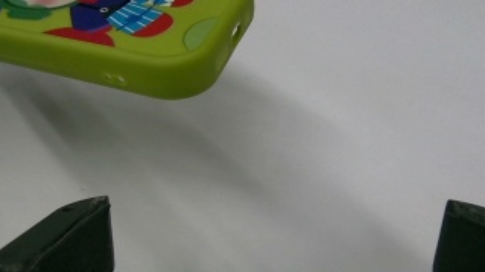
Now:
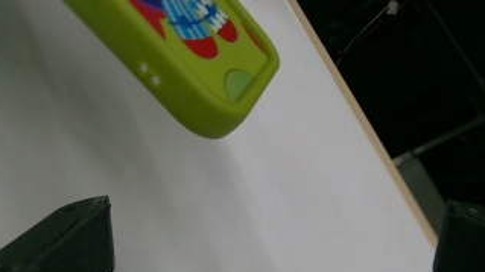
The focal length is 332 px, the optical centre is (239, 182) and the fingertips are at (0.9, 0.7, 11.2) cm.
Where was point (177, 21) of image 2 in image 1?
[124, 24]
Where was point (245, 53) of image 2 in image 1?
[206, 3]
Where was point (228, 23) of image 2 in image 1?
out of view
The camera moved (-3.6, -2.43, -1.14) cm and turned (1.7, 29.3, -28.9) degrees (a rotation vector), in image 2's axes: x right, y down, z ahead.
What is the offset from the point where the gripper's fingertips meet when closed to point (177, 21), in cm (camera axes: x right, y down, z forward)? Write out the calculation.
In image 1: (124, 24)
Lens distortion: small
With the camera's turn undone = (124, 24) rotated by (-1.7, -29.3, 28.9) degrees = (19, -104)
Shift in x = 19 - 177 = -158 px
Pixels from centre = 19 - 239 = -220 px
Depth = (focal length * move right - pixels from centre * move ahead) / shift = (332 * (-3.6) - (-220) * (-1.14)) / (-158) = (-1195.2 - 250.8) / (-158) = -1446 / (-158) = 9.2 cm
Right of the camera = (x - centre x) * depth / focal length = (177 - 239) * 9.2 / 332 = -1.7 cm
Down from the camera = (y - centre y) * depth / focal length = (21 - 182) * 9.2 / 332 = -4.5 cm
From the fingertips = (right, down, depth) - fingertips = (-1.7, -4.5, 9.2) - (0.9, 0.7, 11.2) = (-2.6, -5.2, -2.0) cm
Would the fingertips close on that exact spot? no
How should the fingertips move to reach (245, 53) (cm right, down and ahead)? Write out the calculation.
In image 1: (206, 3)
Lens distortion: small
With the camera's turn undone = (206, 3) rotated by (-1.7, -29.3, 28.9) degrees = (128, -43)
Shift in x = 128 - 245 = -117 px
Pixels from centre = 128 - 239 = -111 px
Depth = (focal length * move right - pixels from centre * move ahead) / shift = (332 * (-3.6) - (-111) * (-1.14)) / (-117) = (-1195.2 - 126.54) / (-117) = -1321.74 / (-117) = 11.3 cm
Right of the camera = (x - centre x) * depth / focal length = (245 - 239) * 11.3 / 332 = 0.2 cm
Down from the camera = (y - centre y) * depth / focal length = (53 - 182) * 11.3 / 332 = -4.4 cm
From the fingertips = (right, down, depth) - fingertips = (0.2, -4.4, 11.3) - (0.9, 0.7, 11.2) = (-0.7, -5.1, 0.1) cm
Would the fingertips close on that exact spot? no
